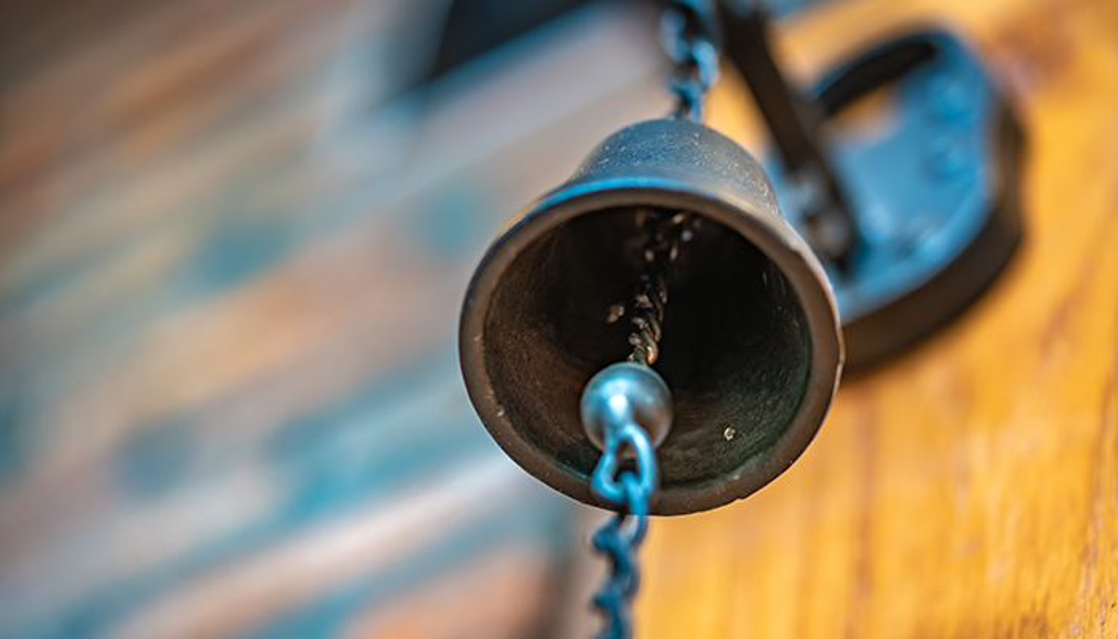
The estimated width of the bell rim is 6.7 cm.
